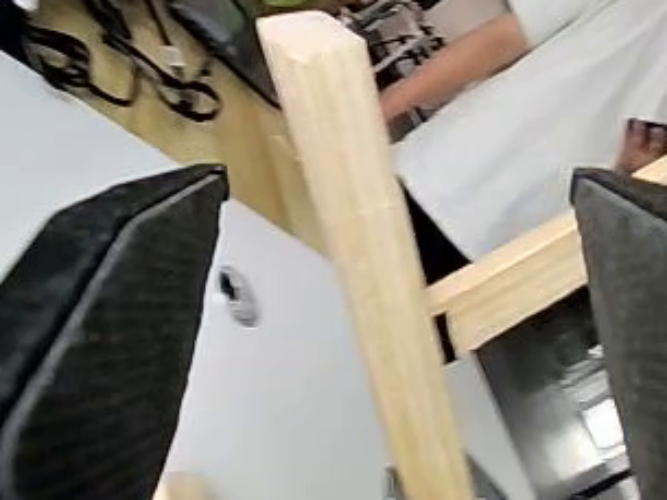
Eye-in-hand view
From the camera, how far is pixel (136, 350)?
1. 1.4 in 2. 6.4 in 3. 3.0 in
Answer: 3
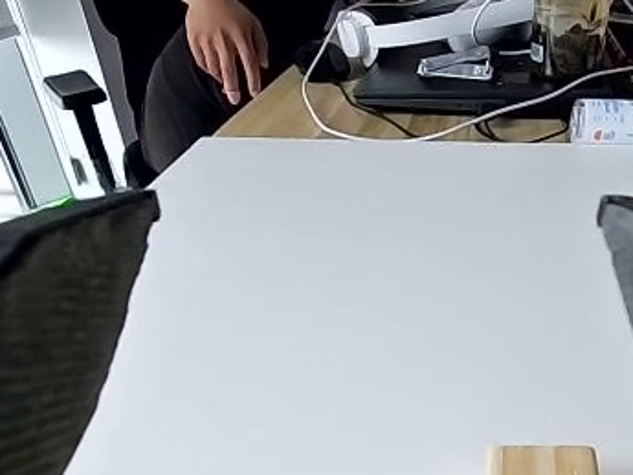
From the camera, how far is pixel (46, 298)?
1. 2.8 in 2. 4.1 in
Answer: 1
